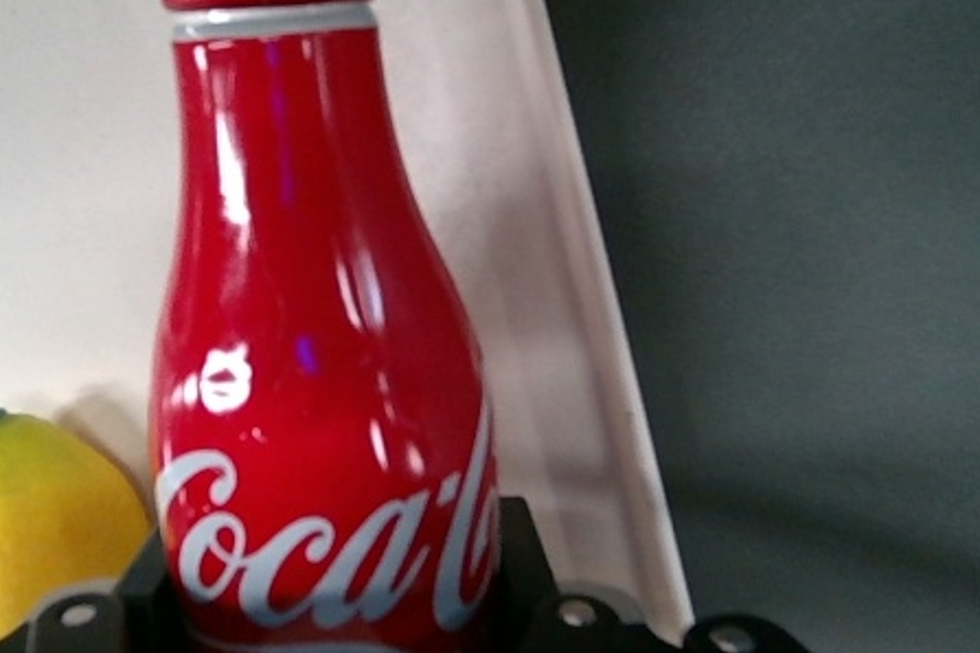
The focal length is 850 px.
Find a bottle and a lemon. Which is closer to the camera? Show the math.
Bottle: pixel (323, 463), depth ≈ 9.6 cm
Lemon: pixel (16, 513), depth ≈ 17.6 cm
Depths: 9.6 < 17.6
Closer to the camera: bottle
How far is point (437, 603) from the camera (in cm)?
10.5
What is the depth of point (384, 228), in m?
0.100
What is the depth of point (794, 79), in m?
0.150
